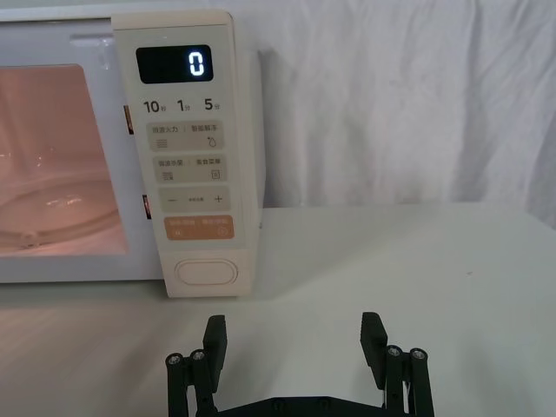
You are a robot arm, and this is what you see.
Prompt: I want to know how far the button at (206, 273) is from the camera. Answer in inches. Use a full sentence.
Response: Relative to the camera, the button at (206, 273) sits at a depth of 12.2 in.

Prompt: Any idea how far the control panel at (187, 148) is from the orange key at (200, 230) in inches? Use a full sentence.
Response: From the control panel at (187, 148) to the orange key at (200, 230) it is 2.8 in.

Prompt: Measured from the camera, is the spot at pixel (493, 160) farther than the orange key at (200, 230)?
Response: Yes.

Prompt: Compute the norm of the vector from the spot at pixel (394, 64) to the button at (206, 273). Answer in inches. Use a full sentence.
Response: A straight line from the spot at pixel (394, 64) to the button at (206, 273) would be 16.9 in long.

Prompt: What distance separates the spot at pixel (400, 102) from the spot at pixel (367, 92) in inches? Use a full sentence.
Response: The spot at pixel (400, 102) and the spot at pixel (367, 92) sit about 2.3 in from each other.

